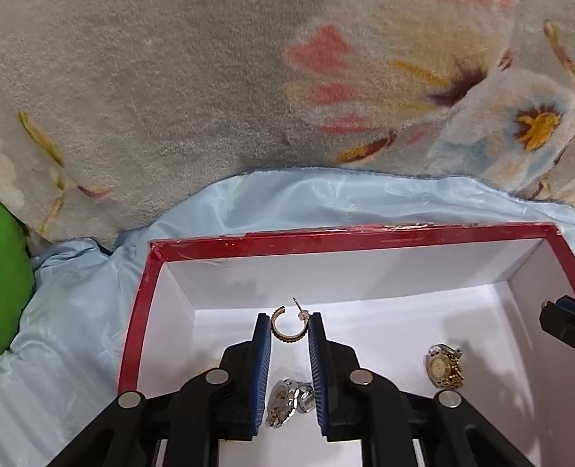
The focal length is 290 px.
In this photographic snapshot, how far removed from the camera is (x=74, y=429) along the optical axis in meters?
0.154

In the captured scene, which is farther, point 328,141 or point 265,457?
point 328,141

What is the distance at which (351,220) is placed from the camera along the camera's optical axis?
24.7cm

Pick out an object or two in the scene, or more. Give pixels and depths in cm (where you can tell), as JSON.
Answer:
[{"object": "gold hoop earring", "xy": [287, 324]}, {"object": "grey floral plush blanket", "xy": [194, 81], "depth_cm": 17.6}, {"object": "silver watch", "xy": [289, 400], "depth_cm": 17.7}, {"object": "gold-and-silver watch", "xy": [445, 367], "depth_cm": 18.3}]

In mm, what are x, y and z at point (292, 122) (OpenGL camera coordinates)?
(4, 87, -216)

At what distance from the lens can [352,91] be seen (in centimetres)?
19.2

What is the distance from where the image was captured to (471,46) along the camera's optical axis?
150 mm

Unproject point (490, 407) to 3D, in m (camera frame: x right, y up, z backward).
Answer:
(0.167, -0.140, -0.163)

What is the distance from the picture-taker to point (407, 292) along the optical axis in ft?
0.760

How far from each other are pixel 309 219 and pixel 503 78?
8.69 inches

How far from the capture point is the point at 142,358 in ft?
0.448

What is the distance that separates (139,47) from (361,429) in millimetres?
225

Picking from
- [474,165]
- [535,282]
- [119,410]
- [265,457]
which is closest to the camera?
[119,410]

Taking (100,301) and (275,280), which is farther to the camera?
(100,301)

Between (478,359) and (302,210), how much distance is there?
0.206 m

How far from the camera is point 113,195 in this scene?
24.4 centimetres

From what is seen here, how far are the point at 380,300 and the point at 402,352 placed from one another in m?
0.050

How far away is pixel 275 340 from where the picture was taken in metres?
0.216
